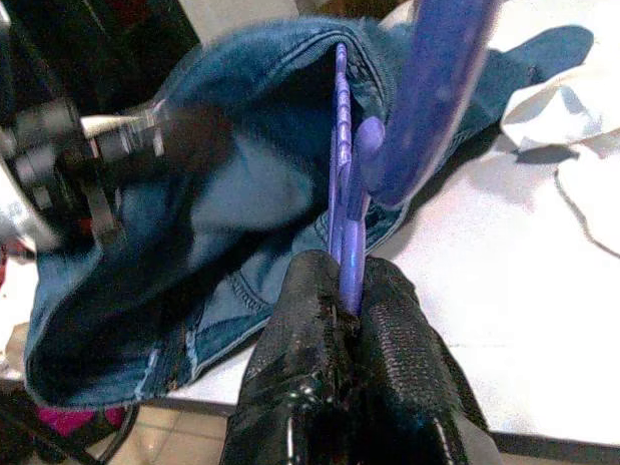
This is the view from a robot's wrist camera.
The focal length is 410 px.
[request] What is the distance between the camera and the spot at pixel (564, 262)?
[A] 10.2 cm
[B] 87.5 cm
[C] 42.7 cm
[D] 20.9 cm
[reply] D
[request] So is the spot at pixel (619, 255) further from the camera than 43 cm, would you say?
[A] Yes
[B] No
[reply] B
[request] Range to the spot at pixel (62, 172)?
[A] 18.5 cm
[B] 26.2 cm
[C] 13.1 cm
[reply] A
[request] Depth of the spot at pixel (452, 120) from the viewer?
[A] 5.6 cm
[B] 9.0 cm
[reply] A
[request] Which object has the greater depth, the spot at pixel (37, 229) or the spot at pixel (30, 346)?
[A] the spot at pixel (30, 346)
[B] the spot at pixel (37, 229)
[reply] A
